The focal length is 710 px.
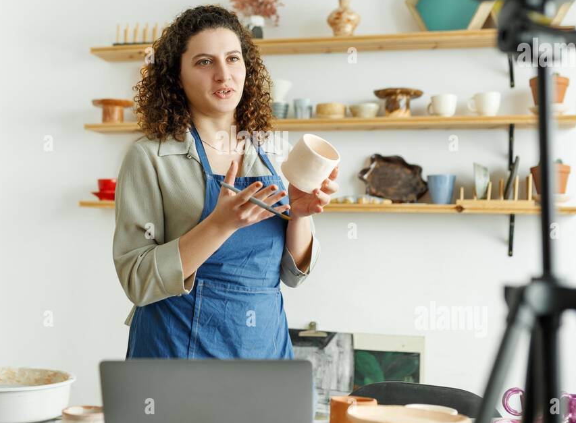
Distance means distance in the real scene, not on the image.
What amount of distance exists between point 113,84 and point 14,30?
21.8 inches

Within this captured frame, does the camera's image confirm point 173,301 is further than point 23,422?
Yes

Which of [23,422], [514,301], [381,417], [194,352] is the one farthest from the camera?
[194,352]

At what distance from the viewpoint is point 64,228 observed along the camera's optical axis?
326cm

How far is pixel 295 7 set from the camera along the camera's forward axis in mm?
3141

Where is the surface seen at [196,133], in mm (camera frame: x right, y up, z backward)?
(-232, 198, -1795)

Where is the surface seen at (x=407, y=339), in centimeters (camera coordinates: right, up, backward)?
(50, -53, -302)

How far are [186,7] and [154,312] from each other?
1.96m

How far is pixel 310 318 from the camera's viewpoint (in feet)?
10.2

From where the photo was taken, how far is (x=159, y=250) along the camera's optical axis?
154 centimetres

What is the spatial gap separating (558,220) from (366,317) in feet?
2.85

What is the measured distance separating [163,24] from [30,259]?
1252 millimetres

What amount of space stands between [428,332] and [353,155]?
81 centimetres

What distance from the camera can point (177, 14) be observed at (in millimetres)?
3191

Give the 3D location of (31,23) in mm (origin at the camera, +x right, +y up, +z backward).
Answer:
(-1219, 894, -3288)

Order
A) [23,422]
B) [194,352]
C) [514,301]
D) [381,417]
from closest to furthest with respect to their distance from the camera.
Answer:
[514,301] → [381,417] → [23,422] → [194,352]

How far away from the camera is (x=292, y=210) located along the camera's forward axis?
5.35 ft

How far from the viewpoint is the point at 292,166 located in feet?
4.85

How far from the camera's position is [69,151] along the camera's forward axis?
3.27 m

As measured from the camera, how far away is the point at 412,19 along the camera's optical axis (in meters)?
3.04

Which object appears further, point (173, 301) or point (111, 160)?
point (111, 160)

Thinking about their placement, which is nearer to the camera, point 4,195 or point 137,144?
point 137,144

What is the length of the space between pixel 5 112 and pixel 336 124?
1.58 m
